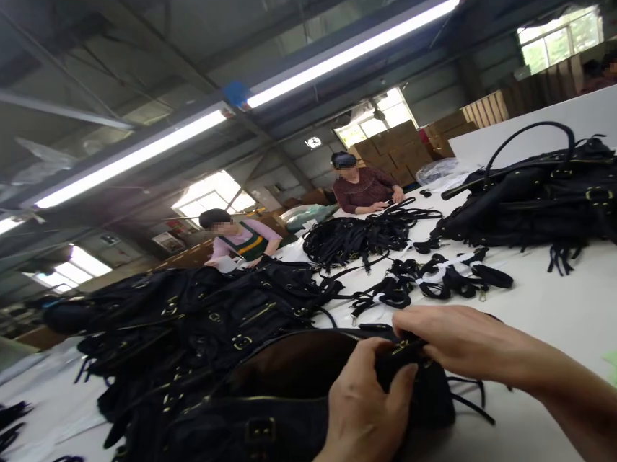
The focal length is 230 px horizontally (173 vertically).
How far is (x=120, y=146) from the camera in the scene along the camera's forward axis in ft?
4.42

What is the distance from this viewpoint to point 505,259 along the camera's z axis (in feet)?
1.59

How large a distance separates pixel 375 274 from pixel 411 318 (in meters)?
0.57

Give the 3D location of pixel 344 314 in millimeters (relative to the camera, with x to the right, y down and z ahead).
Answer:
(104, 314, 618)

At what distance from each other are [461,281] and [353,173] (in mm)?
1394

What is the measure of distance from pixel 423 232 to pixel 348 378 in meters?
0.84

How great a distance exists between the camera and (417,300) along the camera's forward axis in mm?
505

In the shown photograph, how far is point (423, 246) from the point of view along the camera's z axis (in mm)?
735

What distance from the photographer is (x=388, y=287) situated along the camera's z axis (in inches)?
23.68

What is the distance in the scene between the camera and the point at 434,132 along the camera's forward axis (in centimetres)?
426.0

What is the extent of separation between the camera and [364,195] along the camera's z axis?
1.75 metres

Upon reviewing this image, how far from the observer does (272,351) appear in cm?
32.8

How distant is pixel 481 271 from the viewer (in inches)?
18.18

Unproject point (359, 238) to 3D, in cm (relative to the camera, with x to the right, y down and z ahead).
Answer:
(23.7, 5.1, 101.3)

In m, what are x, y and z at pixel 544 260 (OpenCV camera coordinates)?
(0.536, 0.089, 0.423)

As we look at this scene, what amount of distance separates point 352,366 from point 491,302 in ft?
1.22
